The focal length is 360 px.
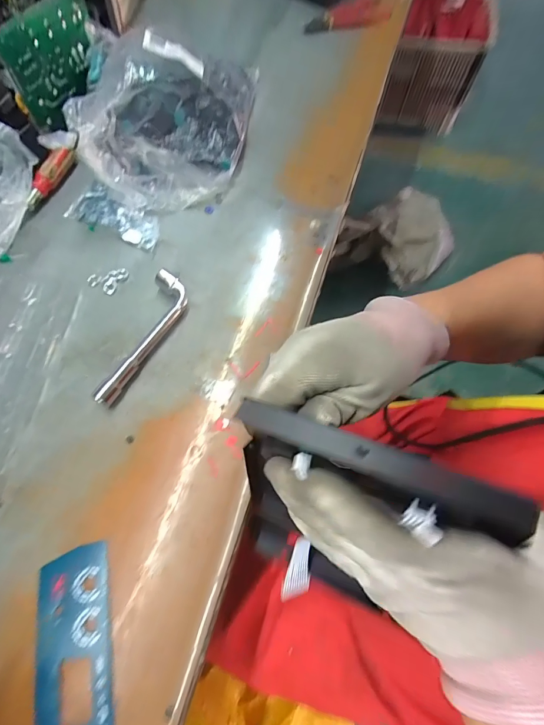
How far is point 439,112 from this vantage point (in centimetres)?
163.7

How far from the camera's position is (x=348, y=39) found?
669mm

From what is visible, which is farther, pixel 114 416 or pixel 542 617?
pixel 114 416

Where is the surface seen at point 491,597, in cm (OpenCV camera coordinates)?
(9.4, 10.3, 15.7)

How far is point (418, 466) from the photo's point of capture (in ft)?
0.500

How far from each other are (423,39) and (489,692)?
1.746m

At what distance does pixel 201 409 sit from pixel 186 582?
152 millimetres

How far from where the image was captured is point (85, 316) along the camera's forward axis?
383 millimetres

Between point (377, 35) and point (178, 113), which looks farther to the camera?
point (377, 35)

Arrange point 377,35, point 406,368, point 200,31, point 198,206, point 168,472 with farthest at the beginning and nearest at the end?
1. point 200,31
2. point 377,35
3. point 198,206
4. point 168,472
5. point 406,368

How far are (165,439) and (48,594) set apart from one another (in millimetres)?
157

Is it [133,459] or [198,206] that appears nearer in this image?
[133,459]

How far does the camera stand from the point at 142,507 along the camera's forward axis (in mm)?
301

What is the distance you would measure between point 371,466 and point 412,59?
1.737 metres

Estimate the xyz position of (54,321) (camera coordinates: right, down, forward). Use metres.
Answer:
(-0.243, -0.044, 0.377)

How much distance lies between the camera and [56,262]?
41.5 cm

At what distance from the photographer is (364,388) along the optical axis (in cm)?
21.4

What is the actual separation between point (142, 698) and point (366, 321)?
315 millimetres

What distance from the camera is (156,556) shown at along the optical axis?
0.924ft

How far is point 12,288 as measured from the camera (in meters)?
0.388

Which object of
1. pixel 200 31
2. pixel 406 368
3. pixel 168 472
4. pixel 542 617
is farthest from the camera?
pixel 200 31

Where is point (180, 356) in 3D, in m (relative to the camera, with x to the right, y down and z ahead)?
(-0.098, -0.004, 0.364)
